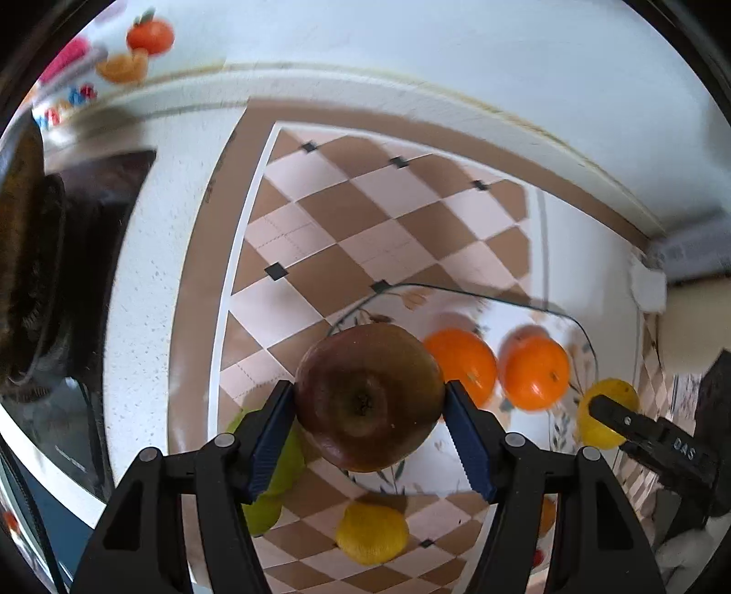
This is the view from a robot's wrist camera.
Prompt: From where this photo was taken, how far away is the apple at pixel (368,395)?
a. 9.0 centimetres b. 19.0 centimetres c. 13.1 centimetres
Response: a. 9.0 centimetres

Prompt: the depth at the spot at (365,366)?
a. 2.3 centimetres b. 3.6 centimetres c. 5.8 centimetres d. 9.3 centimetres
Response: d. 9.3 centimetres

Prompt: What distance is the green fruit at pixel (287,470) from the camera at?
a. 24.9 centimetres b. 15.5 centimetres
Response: b. 15.5 centimetres

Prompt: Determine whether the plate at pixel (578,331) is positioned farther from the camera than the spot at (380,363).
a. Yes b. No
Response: a. Yes

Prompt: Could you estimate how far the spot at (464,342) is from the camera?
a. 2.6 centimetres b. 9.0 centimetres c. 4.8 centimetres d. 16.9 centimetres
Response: d. 16.9 centimetres

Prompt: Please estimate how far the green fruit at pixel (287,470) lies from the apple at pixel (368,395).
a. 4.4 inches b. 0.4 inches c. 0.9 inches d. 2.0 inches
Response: a. 4.4 inches

